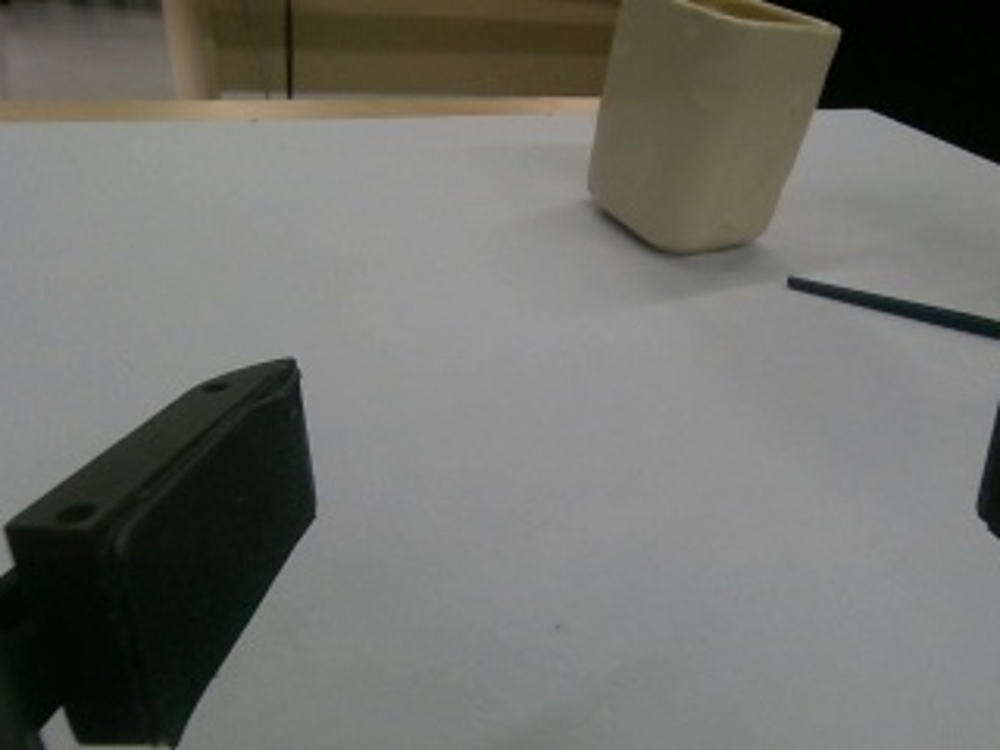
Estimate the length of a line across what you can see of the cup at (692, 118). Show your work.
Real size ≈ 9.4 cm
Edge pixels: (605, 92), (794, 150)
Size in pixels = √((794 - 605)² + (150 - 92)²) = 198 px
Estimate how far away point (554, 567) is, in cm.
17.8
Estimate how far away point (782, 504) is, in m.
0.212
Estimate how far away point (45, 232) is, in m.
0.253
